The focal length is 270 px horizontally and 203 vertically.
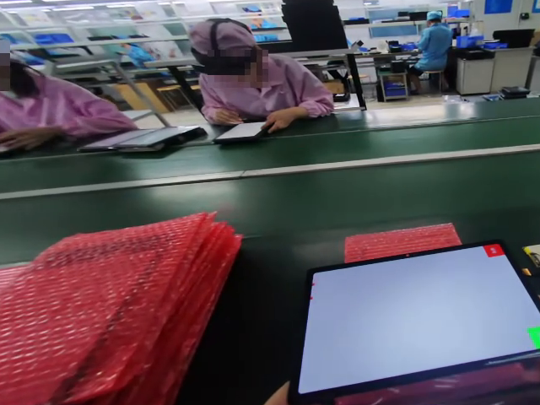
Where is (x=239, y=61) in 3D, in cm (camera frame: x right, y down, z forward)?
(-10.8, -69.8, 116.9)

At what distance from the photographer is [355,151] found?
5.128 feet

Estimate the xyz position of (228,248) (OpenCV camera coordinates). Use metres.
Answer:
(-0.057, 0.099, 0.532)

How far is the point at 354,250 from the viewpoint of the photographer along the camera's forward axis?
0.459 metres

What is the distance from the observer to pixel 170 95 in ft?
16.749

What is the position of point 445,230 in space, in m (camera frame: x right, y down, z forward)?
(0.283, 0.072, 0.408)

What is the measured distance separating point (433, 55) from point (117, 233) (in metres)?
3.954

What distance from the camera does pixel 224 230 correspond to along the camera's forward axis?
1.765 feet

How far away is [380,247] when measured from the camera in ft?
1.442

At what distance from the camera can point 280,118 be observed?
117.6cm

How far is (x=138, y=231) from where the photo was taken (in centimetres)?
54.9

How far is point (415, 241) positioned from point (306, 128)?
0.961 meters

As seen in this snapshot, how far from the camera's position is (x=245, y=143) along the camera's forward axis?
1189 millimetres

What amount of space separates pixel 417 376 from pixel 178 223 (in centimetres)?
42.9

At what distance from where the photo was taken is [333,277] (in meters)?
0.327
